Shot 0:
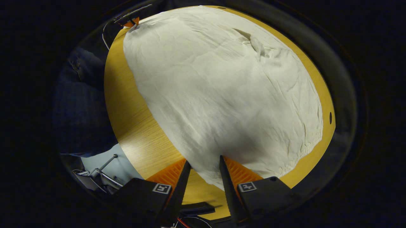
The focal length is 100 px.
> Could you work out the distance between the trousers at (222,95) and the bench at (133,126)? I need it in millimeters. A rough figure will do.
179
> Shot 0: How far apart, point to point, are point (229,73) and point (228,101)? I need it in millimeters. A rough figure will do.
56
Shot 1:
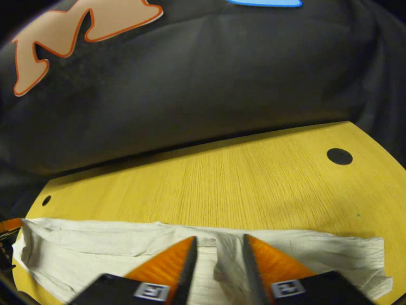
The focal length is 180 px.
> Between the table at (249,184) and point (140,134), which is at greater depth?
point (140,134)
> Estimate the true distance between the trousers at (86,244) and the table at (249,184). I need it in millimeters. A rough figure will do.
338
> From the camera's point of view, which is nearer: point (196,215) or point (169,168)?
point (196,215)
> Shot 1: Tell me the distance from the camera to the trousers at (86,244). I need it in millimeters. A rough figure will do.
234
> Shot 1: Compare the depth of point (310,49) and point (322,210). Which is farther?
point (310,49)
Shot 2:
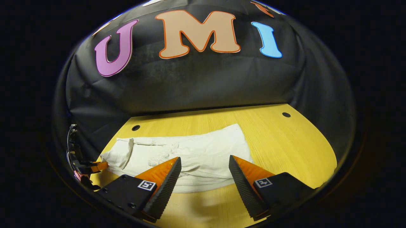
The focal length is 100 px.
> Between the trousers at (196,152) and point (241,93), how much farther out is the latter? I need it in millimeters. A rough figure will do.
200
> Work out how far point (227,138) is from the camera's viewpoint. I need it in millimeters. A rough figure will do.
323
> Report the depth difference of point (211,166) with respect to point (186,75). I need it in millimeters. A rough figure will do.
-177
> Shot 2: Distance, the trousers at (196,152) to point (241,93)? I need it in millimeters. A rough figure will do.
396
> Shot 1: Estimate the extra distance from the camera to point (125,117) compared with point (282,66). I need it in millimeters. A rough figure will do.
57
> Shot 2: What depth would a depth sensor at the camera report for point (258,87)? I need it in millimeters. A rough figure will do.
474
